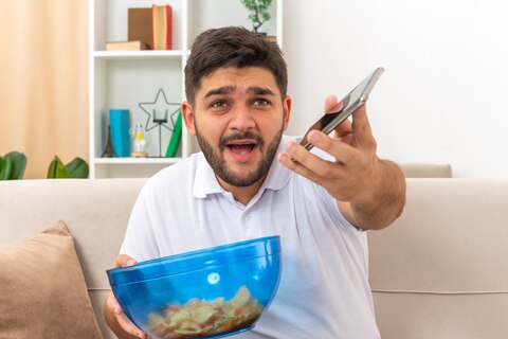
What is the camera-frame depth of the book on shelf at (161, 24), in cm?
390.0
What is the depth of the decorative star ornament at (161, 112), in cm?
402.3
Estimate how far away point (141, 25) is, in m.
3.926
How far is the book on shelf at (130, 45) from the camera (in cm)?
384.6
